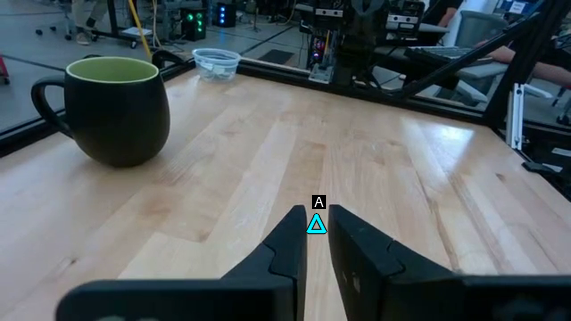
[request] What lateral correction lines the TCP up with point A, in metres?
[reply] For point A: 0.019 m right.
